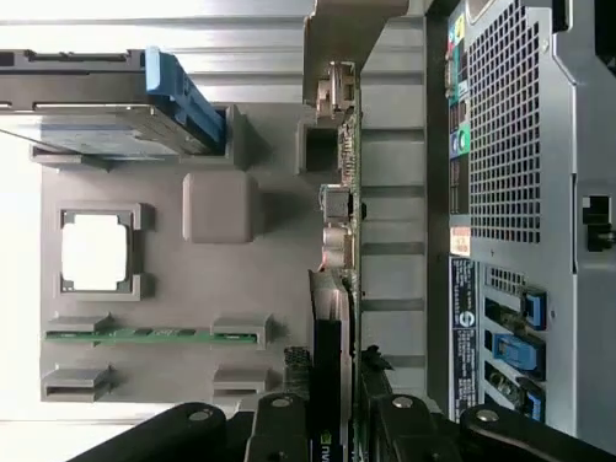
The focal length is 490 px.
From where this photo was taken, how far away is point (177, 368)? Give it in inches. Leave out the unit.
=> 13.2
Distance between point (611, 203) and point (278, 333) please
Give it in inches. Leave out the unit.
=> 8.9
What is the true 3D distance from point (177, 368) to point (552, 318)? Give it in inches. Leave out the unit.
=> 9.6
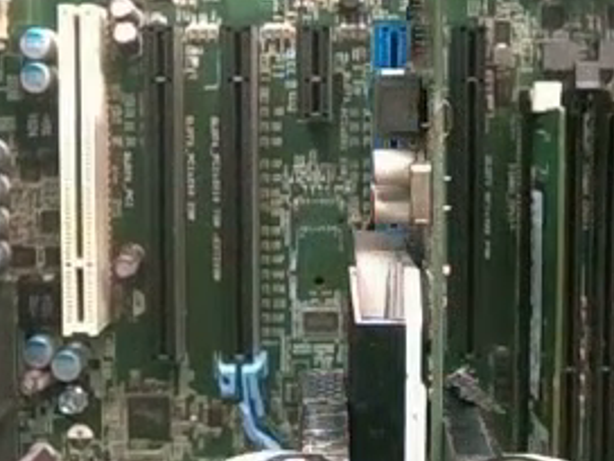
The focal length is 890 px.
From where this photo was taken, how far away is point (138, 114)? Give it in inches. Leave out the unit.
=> 9.5
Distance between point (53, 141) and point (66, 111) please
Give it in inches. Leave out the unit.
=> 0.7
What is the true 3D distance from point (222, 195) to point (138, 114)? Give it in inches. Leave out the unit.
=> 1.2
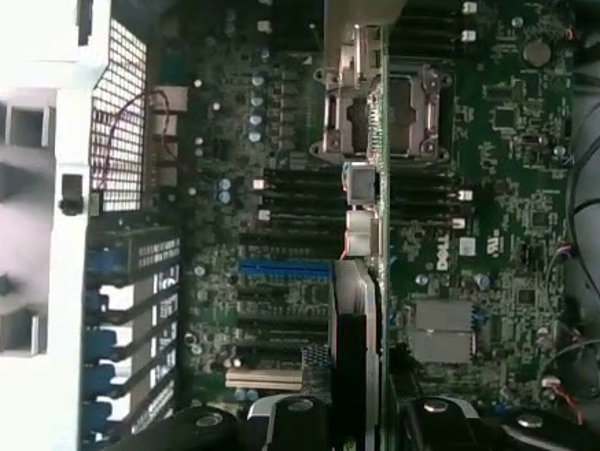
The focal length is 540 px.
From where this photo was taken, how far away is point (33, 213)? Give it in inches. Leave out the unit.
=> 17.0
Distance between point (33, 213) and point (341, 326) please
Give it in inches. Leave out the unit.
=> 14.6
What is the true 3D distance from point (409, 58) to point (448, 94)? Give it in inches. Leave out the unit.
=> 1.5
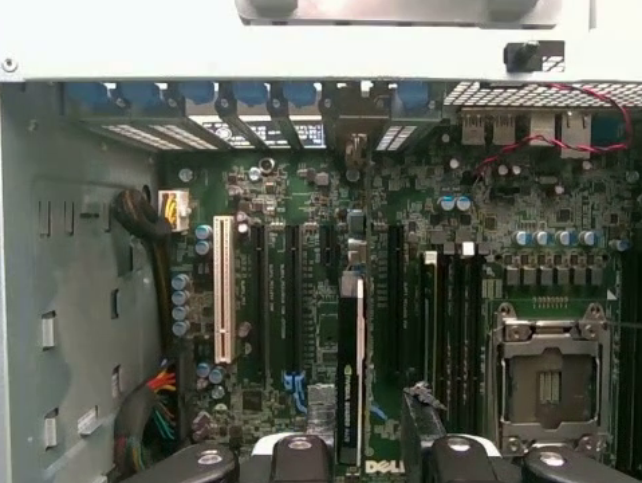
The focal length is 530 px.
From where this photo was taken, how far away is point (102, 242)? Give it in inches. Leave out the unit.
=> 9.9
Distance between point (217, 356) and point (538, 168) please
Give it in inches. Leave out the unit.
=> 8.7
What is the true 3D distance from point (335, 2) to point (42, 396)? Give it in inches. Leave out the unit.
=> 10.6
